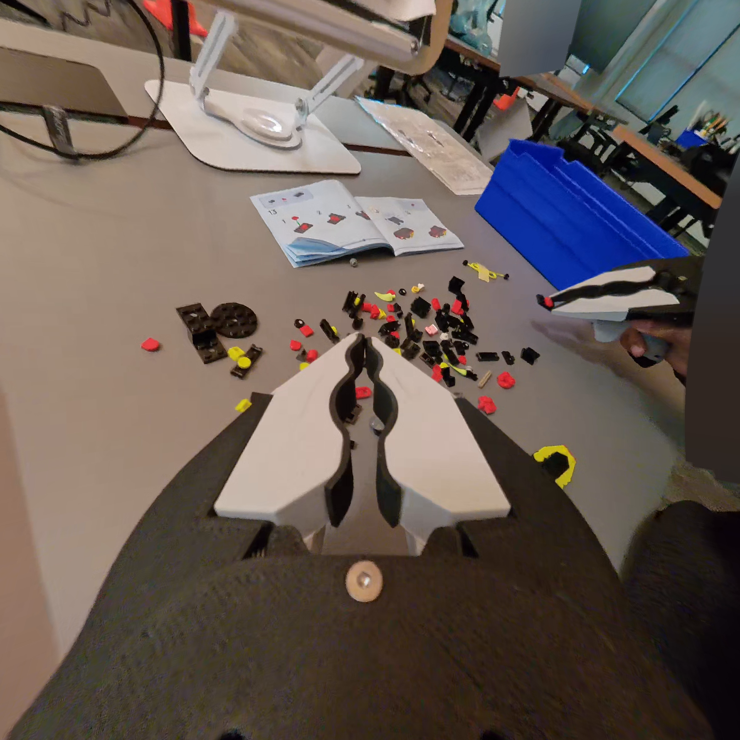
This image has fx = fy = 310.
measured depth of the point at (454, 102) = 4.0 metres
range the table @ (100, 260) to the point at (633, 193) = 6.1 metres
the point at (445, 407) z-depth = 0.1 metres
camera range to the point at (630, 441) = 0.3 metres
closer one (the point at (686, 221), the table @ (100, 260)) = The table @ (100, 260)
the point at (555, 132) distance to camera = 4.1 metres
